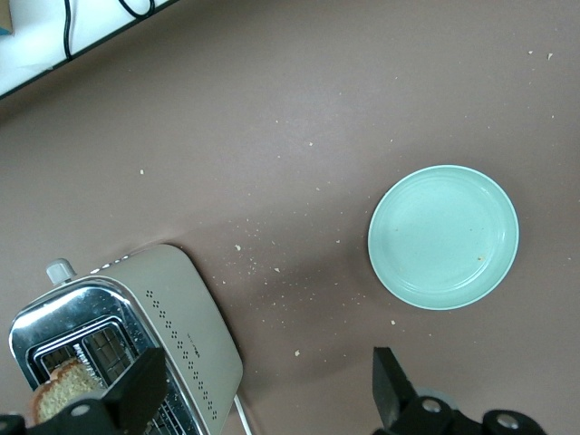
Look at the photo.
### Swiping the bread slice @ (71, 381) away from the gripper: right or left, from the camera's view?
left

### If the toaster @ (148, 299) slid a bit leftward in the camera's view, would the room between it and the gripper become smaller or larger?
larger

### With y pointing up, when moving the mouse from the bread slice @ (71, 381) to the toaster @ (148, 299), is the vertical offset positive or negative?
positive

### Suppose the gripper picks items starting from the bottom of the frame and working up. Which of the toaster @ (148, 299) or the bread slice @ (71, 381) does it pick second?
the toaster

